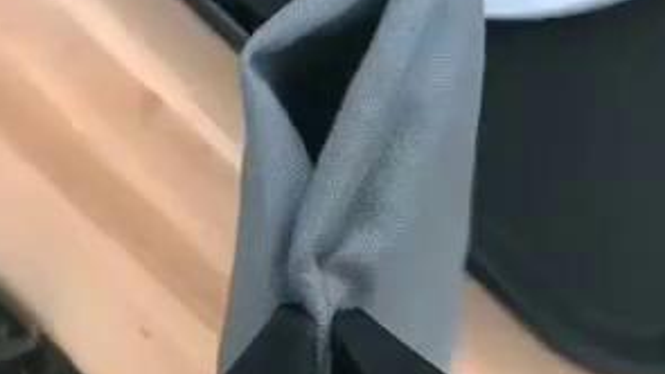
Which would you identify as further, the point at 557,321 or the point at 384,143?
the point at 557,321

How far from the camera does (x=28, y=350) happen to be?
365 mm

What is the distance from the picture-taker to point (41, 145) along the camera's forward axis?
1.292 ft

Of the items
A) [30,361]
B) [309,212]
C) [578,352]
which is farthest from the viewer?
[30,361]

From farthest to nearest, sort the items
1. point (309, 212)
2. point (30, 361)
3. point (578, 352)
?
point (30, 361) > point (578, 352) > point (309, 212)

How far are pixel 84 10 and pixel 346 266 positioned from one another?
33.0 centimetres

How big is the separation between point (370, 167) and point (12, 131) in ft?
1.118

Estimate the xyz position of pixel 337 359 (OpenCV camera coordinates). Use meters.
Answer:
(0.000, 0.022, 0.092)

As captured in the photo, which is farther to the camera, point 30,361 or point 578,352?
point 30,361

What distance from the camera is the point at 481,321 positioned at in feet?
1.149

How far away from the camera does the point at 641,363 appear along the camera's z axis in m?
0.320

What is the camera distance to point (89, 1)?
15.35 inches

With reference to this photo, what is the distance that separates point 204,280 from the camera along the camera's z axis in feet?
1.230

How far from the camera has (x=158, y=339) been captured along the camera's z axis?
379 millimetres

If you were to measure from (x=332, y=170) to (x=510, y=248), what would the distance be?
0.827ft

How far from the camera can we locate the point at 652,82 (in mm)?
337

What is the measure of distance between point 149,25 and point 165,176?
0.261 ft

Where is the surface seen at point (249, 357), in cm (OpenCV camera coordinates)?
(-1.0, 2.0, 8.4)

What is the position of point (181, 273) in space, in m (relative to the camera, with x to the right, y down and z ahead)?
(-0.079, 0.045, 0.377)

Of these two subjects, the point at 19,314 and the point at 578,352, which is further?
the point at 19,314

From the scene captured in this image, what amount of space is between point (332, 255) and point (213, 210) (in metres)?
0.272

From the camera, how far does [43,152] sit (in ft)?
1.291

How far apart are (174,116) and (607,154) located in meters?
0.209
